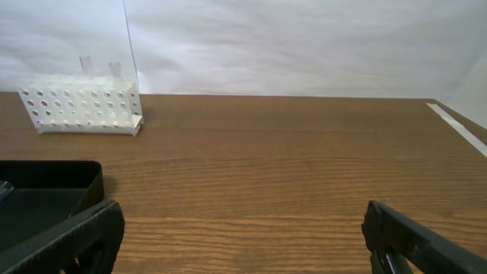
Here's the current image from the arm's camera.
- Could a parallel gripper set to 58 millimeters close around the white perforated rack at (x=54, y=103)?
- No.
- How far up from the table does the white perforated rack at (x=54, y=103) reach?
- 90 millimeters.
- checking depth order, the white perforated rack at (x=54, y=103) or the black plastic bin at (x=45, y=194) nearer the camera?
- The black plastic bin.
